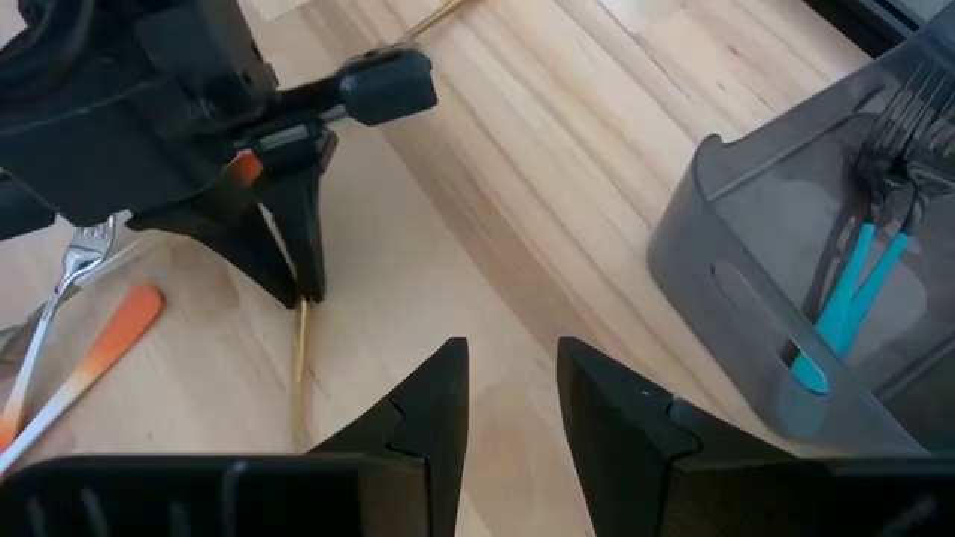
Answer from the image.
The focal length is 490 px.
Viewed in portrait after an anticlockwise quarter-turn, does the blue handle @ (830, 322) lie toward the top or bottom?
a: top
b: bottom
a
If the blue handle were pushed to the right in the image, would it end up nearer the photo's centre?
a: no
b: yes
a
